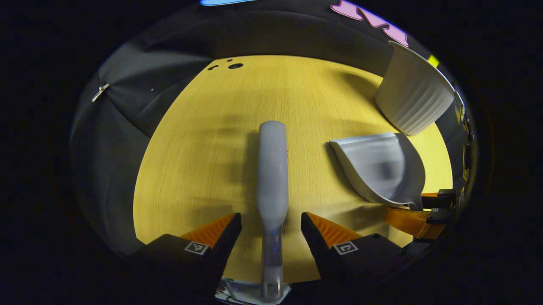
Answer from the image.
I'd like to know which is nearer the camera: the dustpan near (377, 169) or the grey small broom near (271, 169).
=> the grey small broom
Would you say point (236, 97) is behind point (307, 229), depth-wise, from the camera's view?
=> yes
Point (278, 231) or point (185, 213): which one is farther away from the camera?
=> point (185, 213)
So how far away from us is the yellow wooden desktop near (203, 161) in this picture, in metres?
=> 0.206 meters
